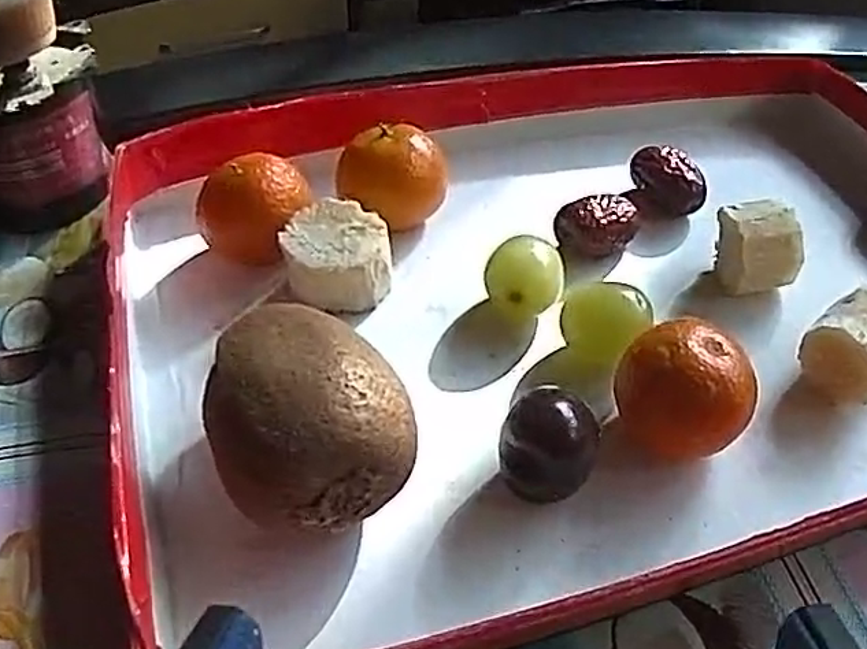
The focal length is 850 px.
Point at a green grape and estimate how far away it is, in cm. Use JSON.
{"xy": [604, 312], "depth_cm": 22.6}
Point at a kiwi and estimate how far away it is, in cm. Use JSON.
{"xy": [307, 418], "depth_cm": 17.3}
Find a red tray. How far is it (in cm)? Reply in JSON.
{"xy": [459, 573], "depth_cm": 19.5}
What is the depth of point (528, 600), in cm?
19.3
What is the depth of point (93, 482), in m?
0.204
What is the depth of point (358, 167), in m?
0.257
